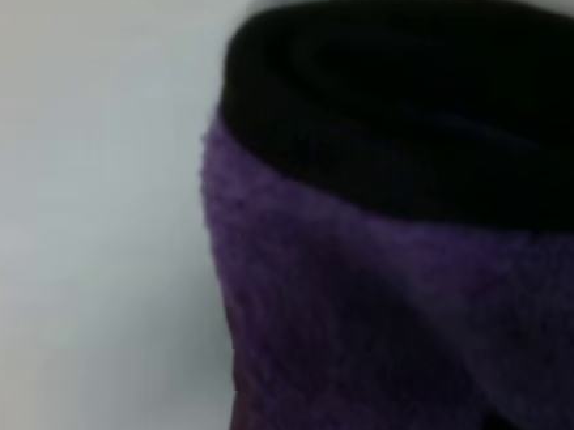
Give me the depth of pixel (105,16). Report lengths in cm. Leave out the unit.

11.4

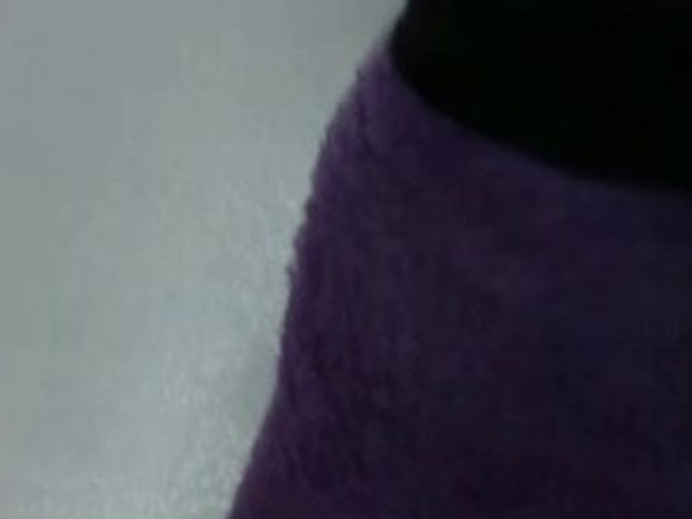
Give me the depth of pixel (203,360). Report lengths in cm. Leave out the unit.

16.6

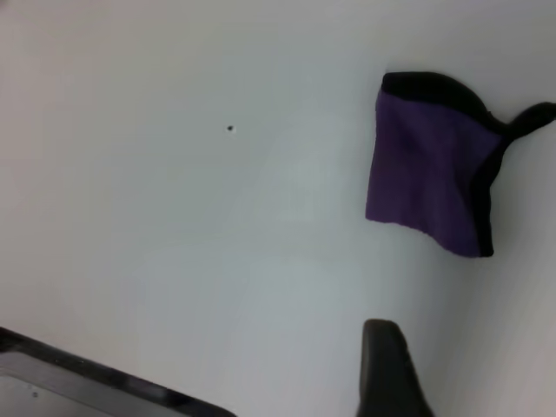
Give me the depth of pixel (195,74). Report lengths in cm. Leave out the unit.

41.6

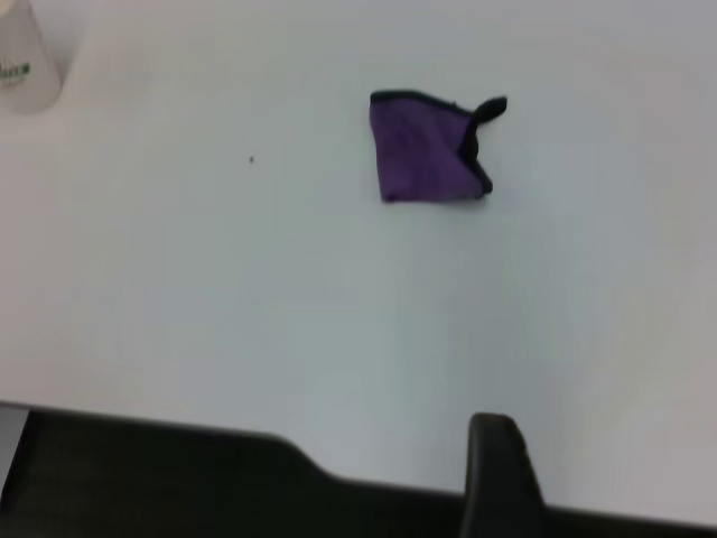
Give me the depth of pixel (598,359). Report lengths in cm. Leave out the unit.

53.9

